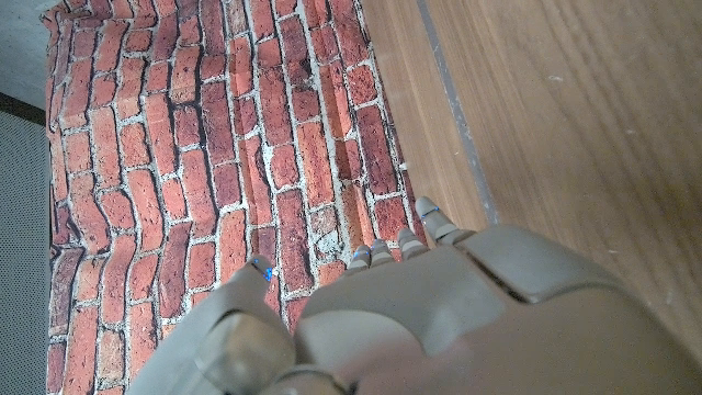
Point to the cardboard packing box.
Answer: I don't see any cardboard packing box in this image.
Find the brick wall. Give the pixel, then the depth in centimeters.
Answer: [219, 143], 55.5 cm
